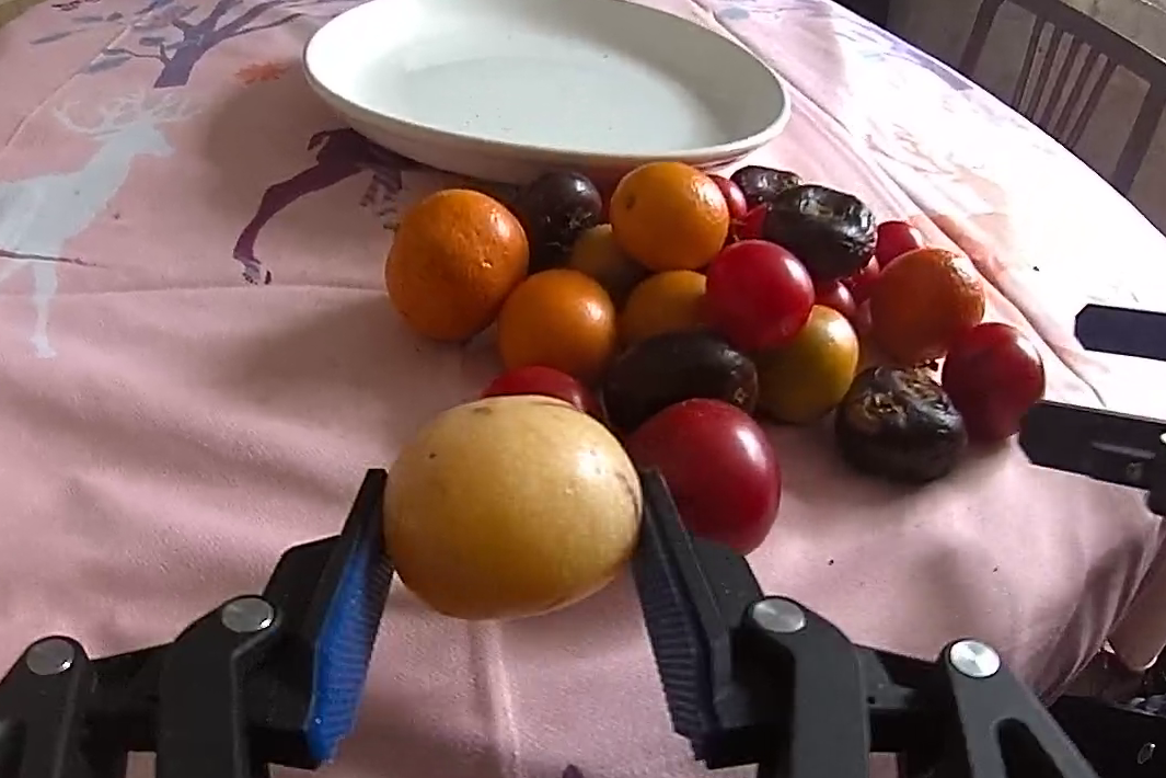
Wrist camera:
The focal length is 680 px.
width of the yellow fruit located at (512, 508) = 4.1 centimeters
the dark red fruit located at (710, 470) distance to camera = 14.1 centimeters
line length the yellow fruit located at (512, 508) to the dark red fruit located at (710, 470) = 6.3 centimeters
